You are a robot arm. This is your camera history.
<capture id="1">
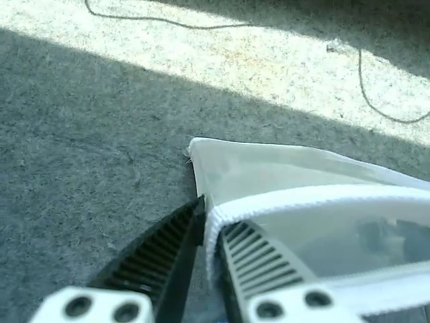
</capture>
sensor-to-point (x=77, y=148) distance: 0.30 metres.
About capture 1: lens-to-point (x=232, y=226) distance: 0.11 metres.
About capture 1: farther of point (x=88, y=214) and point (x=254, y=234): Point (x=88, y=214).
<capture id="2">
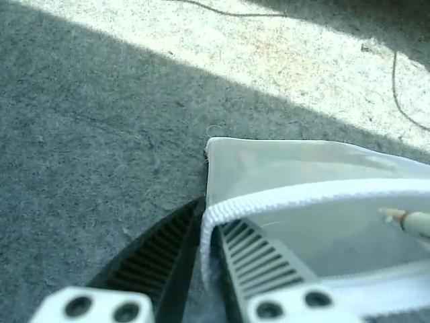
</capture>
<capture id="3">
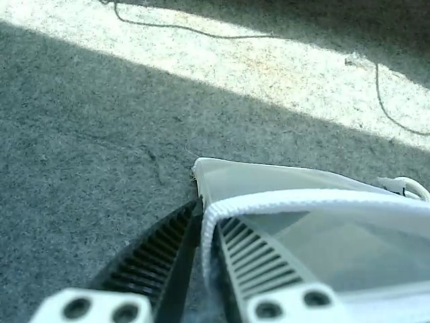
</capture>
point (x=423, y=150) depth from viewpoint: 0.33 metres.
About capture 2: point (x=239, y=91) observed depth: 0.31 metres.
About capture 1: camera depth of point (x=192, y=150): 0.30 metres.
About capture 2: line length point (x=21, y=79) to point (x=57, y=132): 0.07 metres.
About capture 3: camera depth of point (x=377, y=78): 0.35 metres.
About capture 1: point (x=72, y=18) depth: 0.33 metres.
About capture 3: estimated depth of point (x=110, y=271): 0.09 metres.
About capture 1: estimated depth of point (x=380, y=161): 0.32 metres.
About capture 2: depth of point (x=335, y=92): 0.32 metres.
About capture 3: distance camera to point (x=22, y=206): 0.29 metres.
